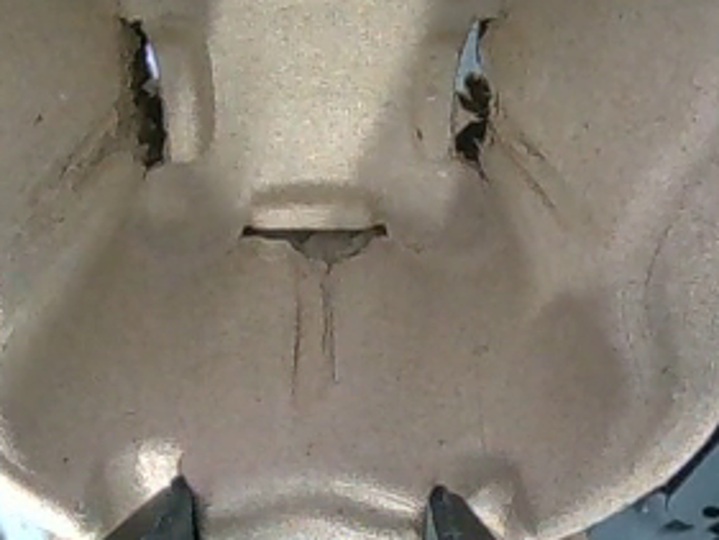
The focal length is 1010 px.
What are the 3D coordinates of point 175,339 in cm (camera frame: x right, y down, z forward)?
(-2.7, 1.0, 14.9)

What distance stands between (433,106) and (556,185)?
0.90 inches

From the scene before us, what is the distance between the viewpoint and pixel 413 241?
15.6 centimetres

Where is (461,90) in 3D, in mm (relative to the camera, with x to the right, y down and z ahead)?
(14, -25, 145)

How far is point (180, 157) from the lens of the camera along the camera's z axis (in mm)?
147

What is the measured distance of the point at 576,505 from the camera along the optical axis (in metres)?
0.131

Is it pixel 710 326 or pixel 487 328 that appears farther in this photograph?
pixel 487 328

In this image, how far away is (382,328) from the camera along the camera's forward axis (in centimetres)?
15.0

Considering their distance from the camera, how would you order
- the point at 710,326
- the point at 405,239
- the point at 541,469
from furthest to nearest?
the point at 405,239
the point at 541,469
the point at 710,326

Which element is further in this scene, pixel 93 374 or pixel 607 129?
pixel 93 374

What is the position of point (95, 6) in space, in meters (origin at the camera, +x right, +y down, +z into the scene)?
(-0.033, -0.032, 0.129)

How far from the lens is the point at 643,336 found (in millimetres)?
118

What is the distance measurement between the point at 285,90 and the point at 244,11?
13mm

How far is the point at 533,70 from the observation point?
13.1 cm

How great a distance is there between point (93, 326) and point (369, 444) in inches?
1.66

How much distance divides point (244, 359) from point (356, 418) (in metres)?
0.019

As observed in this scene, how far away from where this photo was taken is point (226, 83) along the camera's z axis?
142 mm

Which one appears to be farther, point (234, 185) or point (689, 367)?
point (234, 185)

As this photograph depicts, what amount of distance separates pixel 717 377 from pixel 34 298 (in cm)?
8.3

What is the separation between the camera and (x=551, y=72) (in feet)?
0.416

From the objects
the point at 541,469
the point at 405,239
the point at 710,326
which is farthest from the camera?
the point at 405,239

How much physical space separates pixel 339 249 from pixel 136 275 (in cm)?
3.1

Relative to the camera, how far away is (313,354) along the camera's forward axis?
148 mm
